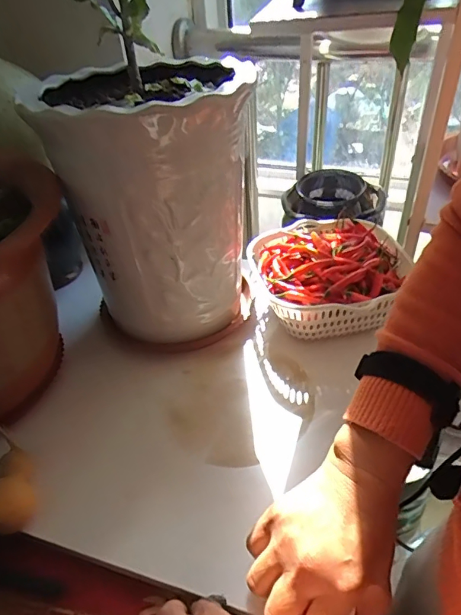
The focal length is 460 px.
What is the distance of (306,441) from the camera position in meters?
0.461

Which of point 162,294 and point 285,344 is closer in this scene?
point 162,294

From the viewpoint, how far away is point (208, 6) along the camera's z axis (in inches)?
30.04

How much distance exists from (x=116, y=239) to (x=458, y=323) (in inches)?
12.92

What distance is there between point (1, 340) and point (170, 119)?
0.252 metres

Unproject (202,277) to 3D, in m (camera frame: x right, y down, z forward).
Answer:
(-0.032, -0.034, 0.527)

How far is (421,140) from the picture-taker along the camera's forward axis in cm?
63.9

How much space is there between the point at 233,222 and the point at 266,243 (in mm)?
117

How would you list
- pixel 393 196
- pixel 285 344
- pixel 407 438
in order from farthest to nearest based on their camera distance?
pixel 393 196, pixel 285 344, pixel 407 438

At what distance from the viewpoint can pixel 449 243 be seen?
0.354 metres

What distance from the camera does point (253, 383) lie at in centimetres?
53.0

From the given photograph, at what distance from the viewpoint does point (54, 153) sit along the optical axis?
1.406 ft

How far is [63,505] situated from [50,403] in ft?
0.411

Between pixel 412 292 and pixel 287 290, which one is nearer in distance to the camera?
pixel 412 292

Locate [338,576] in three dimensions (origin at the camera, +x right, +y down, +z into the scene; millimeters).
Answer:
(71, 178, 306)

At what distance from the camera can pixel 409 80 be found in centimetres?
72.5

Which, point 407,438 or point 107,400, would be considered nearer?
point 407,438

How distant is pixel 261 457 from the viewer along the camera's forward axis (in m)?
0.452

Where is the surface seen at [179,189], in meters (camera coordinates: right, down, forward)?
(-0.049, -0.115, 0.450)

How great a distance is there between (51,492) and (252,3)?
809 millimetres

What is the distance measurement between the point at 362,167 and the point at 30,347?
70.0cm

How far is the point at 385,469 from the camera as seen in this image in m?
0.337

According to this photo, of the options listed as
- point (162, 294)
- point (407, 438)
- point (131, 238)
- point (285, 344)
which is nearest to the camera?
point (407, 438)
